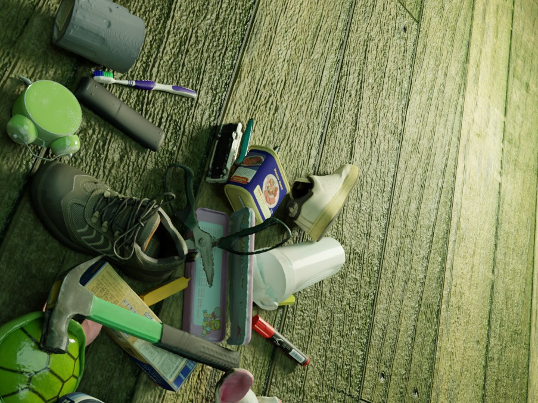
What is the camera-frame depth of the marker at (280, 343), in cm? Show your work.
Edge pixels: (252, 319), (308, 364)
Real span across the line of sight ≈ 12.5 cm
Span in the image = √((308 - 252)² + (364 - 319)²) = 72 px
Focal length ≈ 550 px
Distance from the camera = focal length · real span / span in the image = 550 · 12.5 / 72 = 95.5 cm
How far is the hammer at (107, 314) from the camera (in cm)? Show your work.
Edge pixels: (41, 335), (239, 355)
Real span across the line of sight ≈ 25.9 cm
Span in the image = √((239 - 41)² + (355 - 335)²) = 199 px
Distance from the camera = focal length · real span / span in the image = 550 · 25.9 / 199 = 71.6 cm
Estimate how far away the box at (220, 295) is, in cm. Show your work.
Edge pixels: (222, 211), (215, 342)
Real span across the line of sight ≈ 20.2 cm
Span in the image = √((222 - 215)² + (342 - 211)²) = 131 px
Distance from the camera = focal length · real span / span in the image = 550 · 20.2 / 131 = 84.8 cm
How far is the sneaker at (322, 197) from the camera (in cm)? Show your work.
Edge pixels: (354, 165), (312, 240)
Real span across the line of sight ≈ 16.2 cm
Span in the image = √((354 - 312)² + (240 - 165)²) = 86 px
Distance from the camera = focal length · real span / span in the image = 550 · 16.2 / 86 = 103.6 cm
